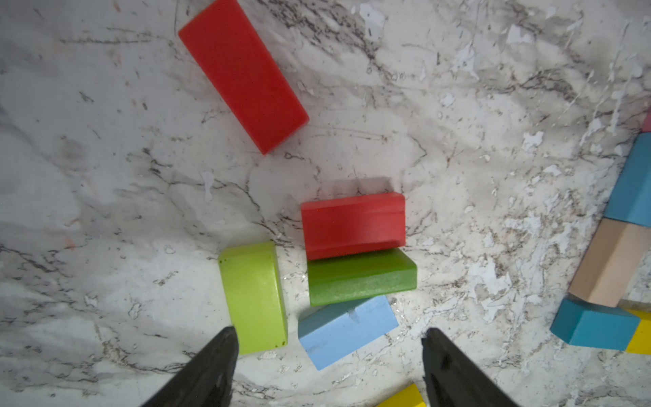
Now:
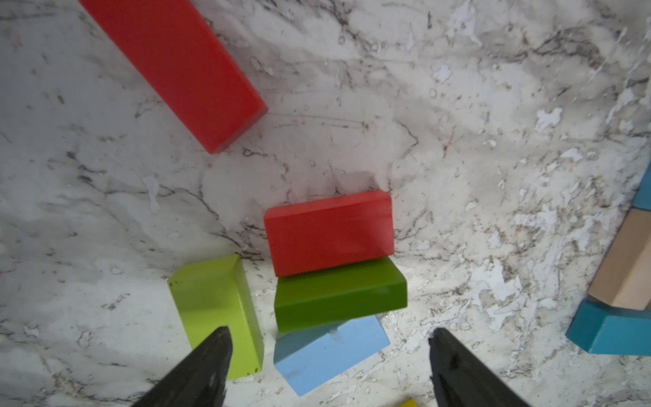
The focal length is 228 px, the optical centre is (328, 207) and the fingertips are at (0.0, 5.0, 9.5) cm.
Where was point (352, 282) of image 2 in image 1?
[371, 266]
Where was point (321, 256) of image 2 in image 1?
[344, 244]
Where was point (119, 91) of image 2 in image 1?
[191, 101]
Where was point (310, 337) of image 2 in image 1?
[331, 316]
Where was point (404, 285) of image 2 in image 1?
[414, 271]
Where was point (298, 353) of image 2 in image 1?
[320, 329]
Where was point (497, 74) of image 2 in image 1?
[491, 102]
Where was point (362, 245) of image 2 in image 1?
[379, 236]
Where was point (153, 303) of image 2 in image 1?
[196, 281]
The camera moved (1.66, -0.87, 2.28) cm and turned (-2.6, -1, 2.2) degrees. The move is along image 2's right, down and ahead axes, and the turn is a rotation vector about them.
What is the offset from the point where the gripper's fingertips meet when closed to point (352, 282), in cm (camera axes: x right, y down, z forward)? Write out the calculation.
Same point in image 1: (371, 266)
Lens distortion: small
Corrected for the turn = (371, 266) rotated by (2.6, 1, -2.2) degrees = (377, 254)
Shift in y = 254 - 282 = -28 px
Pixels from centre = 254 - 207 = 47 px
Depth = (focal length * move down - pixels from centre * move ahead) / shift = (228 * (-0.87) - 47 * 2.28) / (-28) = (-198.36 - 107.16) / (-28) = -305.52 / (-28) = 10.9 cm
Right of the camera ~ 1.1 cm
Down from the camera ~ 3.4 cm
Offset = (right, down, depth) - fingertips = (1.1, 3.4, 10.9) - (0.0, 5.0, 9.5) = (1.1, -1.6, 1.4) cm
Between the fingers? no
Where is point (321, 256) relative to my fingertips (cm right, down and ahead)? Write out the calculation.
Same point in image 1: (344, 244)
Lens distortion: small
Corrected for the turn = (344, 244) rotated by (2.6, 1, -2.2) degrees = (349, 233)
Shift in x = 349 - 321 = 28 px
Pixels from centre = 349 - 328 = 21 px
Depth = (focal length * move right - pixels from centre * move ahead) / shift = (228 * 1.66 - 21 * 2.28) / 28 = (378.48 - 47.88) / 28 = 330.6 / 28 = 11.8 cm
Right of the camera = (x - centre x) * depth / focal length = (321 - 328) * 11.8 / 228 = -0.4 cm
Down from the camera = (y - centre y) * depth / focal length = (256 - 207) * 11.8 / 228 = 2.5 cm
Offset = (right, down, depth) - fingertips = (-0.4, 2.5, 11.8) - (0.0, 5.0, 9.5) = (-0.4, -2.5, 2.3) cm
Between the fingers? no
